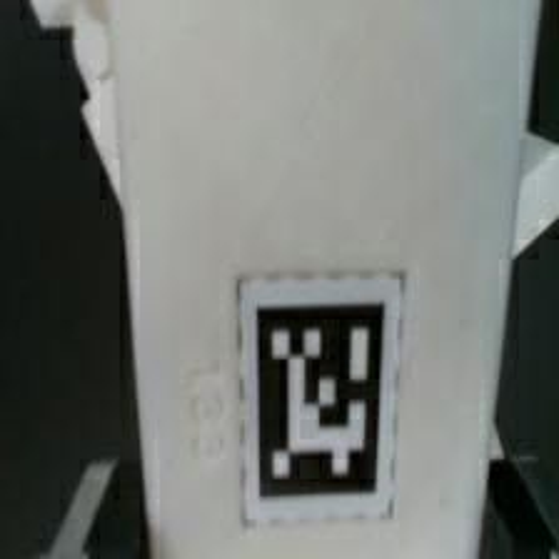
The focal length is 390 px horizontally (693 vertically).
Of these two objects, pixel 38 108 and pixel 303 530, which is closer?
pixel 303 530

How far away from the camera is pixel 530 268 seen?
239mm

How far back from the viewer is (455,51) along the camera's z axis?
6.5cm

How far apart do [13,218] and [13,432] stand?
0.080m

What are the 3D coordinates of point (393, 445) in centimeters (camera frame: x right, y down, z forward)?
(2.2, 1.9, 7.9)

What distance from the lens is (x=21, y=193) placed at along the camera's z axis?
22.0cm

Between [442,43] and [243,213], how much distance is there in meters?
0.037

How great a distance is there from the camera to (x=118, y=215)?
223 millimetres

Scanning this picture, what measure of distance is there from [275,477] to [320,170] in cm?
3.6

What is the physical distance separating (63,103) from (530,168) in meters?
0.244

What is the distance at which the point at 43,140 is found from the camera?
21.5 cm

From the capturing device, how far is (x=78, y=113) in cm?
21.3

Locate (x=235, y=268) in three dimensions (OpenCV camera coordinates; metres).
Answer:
(-0.009, -0.001, 0.071)

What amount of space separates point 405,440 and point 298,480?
2.2 cm

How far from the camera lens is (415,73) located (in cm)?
6.6

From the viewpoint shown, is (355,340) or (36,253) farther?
(36,253)

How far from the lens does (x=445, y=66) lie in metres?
0.065

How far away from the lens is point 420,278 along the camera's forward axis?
0.073m

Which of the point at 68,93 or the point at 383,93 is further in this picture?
the point at 68,93

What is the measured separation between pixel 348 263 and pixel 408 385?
19 millimetres

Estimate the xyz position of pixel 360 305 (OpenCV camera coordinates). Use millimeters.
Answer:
(14, 3, 74)
